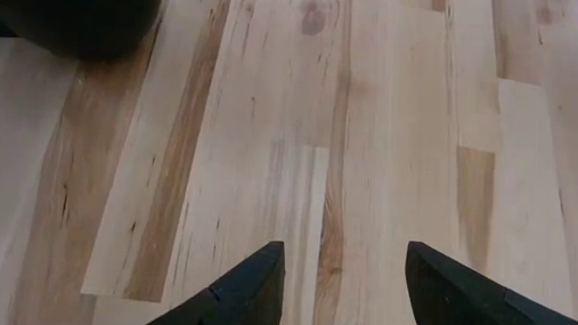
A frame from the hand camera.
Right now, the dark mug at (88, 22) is two hundred ten millimetres from the gripper tips.
